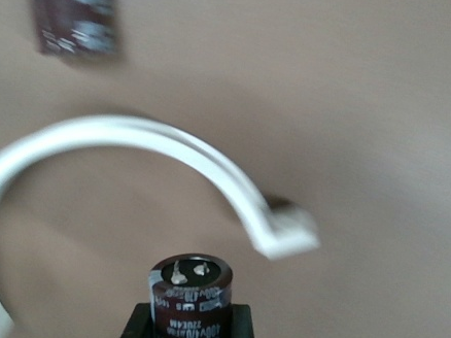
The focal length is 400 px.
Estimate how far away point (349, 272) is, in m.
0.223
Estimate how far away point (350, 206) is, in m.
0.209
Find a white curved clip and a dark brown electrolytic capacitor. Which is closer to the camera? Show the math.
White curved clip: at (91, 139), depth ~ 17.6 cm
Dark brown electrolytic capacitor: at (191, 314), depth ~ 13.0 cm
Depths: 13.0 < 17.6
Closer: dark brown electrolytic capacitor
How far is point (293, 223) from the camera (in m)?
0.196
